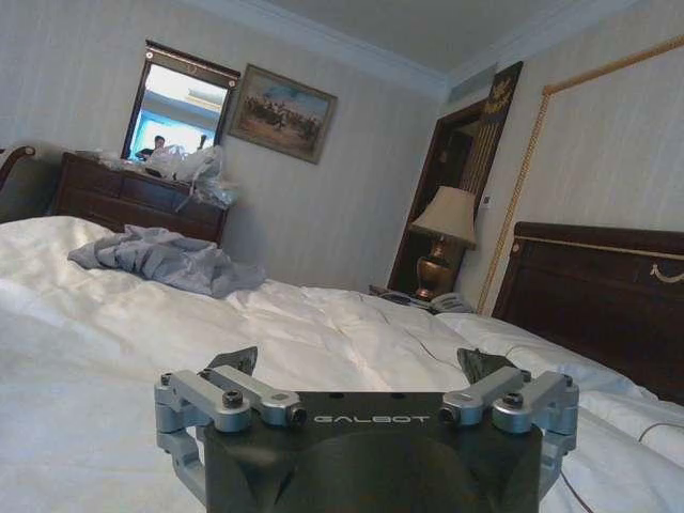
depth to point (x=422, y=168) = 391cm
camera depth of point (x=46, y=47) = 319cm
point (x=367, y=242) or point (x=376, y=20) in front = point (x=376, y=20)
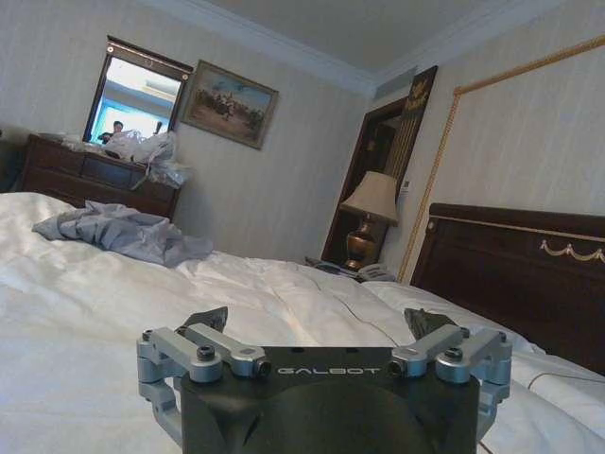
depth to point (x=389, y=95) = 352cm
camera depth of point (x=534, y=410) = 62cm
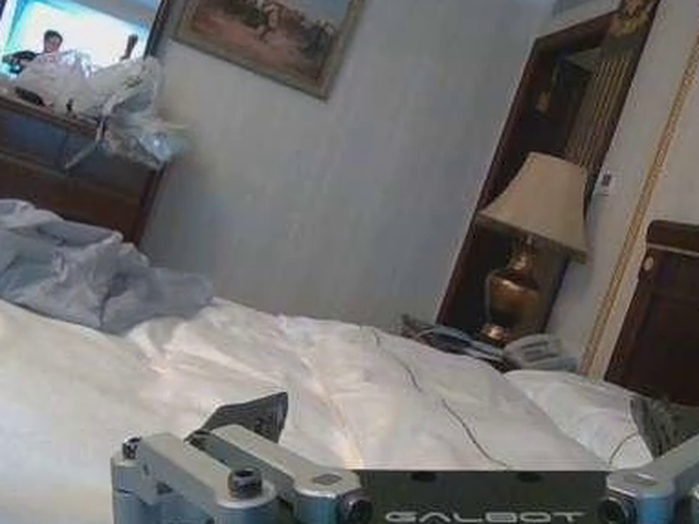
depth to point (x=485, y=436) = 102cm
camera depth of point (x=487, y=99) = 387cm
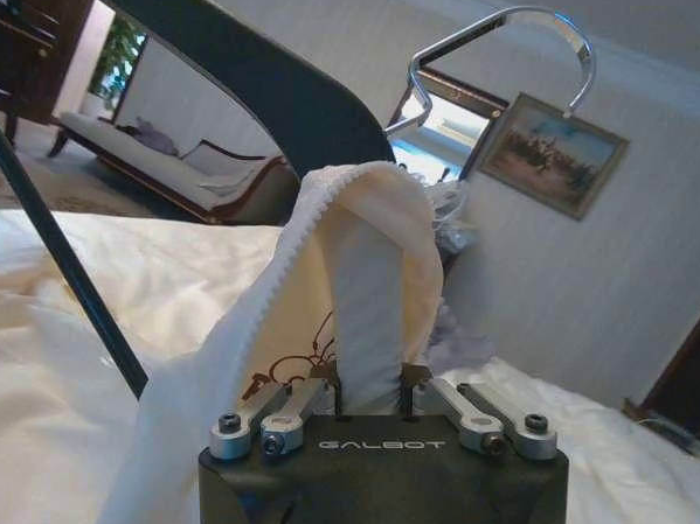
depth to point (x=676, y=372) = 298cm
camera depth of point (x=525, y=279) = 334cm
